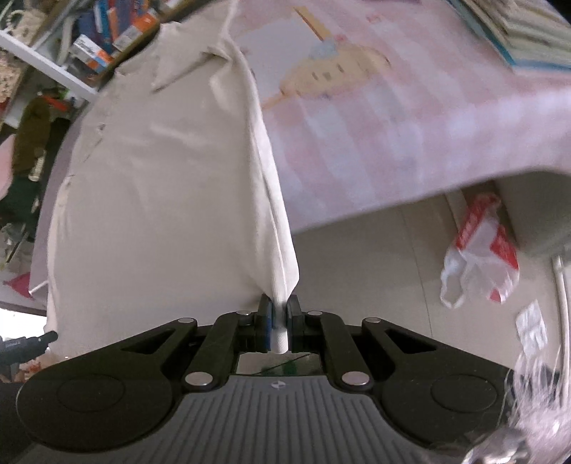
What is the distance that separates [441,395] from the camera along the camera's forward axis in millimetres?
45

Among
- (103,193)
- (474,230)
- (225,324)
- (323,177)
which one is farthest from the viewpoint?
(474,230)

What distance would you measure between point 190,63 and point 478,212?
831 mm

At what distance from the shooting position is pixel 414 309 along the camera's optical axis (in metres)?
0.74

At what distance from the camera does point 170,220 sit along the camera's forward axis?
22.0 cm

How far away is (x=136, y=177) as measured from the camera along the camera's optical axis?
270 millimetres

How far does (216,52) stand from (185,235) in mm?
231

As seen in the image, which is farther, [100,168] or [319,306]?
[319,306]

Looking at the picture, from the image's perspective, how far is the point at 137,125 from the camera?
316mm

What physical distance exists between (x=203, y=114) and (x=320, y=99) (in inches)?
4.49

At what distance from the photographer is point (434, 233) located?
76.3cm

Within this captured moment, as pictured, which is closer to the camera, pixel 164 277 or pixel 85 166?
pixel 164 277

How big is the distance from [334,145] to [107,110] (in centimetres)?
54.5

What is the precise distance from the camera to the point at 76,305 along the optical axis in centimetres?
29.2

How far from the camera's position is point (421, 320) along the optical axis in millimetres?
719

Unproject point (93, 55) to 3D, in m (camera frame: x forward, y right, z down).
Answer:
(0.483, -0.516, -0.514)

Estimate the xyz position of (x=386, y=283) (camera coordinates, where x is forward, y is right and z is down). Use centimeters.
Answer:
(79.8, 35.3, 14.6)

